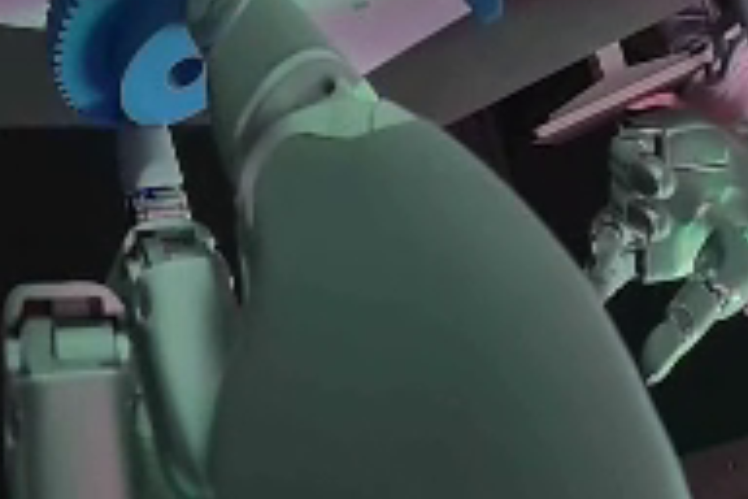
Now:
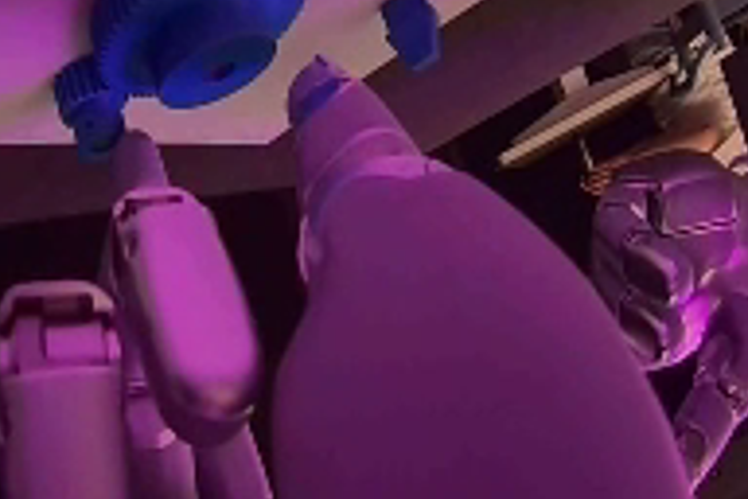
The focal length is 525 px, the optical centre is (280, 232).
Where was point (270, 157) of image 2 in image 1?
hidden
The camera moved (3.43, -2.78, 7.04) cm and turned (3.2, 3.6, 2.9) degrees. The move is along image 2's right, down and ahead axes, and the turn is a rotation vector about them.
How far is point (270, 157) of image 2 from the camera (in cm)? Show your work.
In image 1: hidden, so can't triangulate
Estimated depth ≈ 36.6 cm
